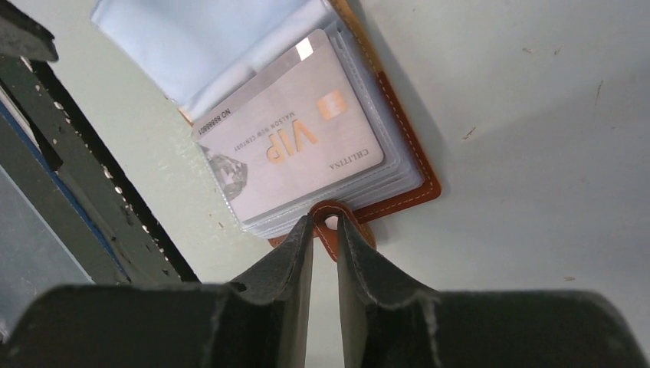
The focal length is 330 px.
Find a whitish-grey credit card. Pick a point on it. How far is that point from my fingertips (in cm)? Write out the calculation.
Where the fingertips would meet: at (324, 221), depth ~ 14.9 cm
Whitish-grey credit card: at (287, 139), depth ~ 13.9 cm
Ahead = object depth - fingertip depth = 13.9 - 14.9 = -1.0 cm
Right of the fingertips ~ -1.5 cm
Down from the fingertips ~ -3.5 cm
Distance = sqrt(ahead**2 + right**2 + down**2) = sqrt((-1.0)**2 + (-1.5)**2 + (-3.5)**2) = 3.9 cm
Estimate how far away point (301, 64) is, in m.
0.125
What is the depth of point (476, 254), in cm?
15.0
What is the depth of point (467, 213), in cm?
14.3
